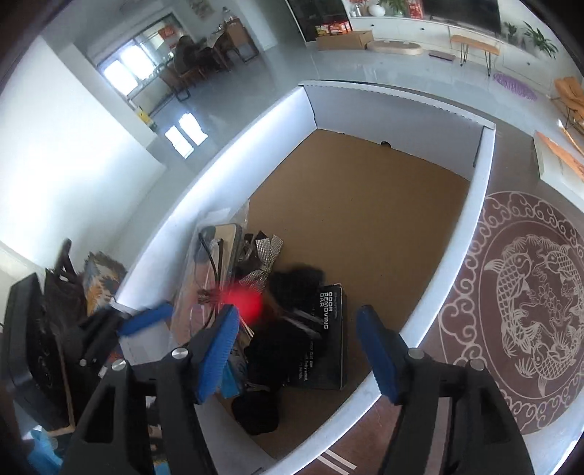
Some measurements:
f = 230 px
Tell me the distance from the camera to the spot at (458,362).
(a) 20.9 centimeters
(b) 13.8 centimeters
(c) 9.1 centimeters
b
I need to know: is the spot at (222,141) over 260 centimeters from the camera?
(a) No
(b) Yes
a
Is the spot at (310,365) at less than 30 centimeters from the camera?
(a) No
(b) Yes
b
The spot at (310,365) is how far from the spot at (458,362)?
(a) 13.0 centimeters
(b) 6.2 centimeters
a
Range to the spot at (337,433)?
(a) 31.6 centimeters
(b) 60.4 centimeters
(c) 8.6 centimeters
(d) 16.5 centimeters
c
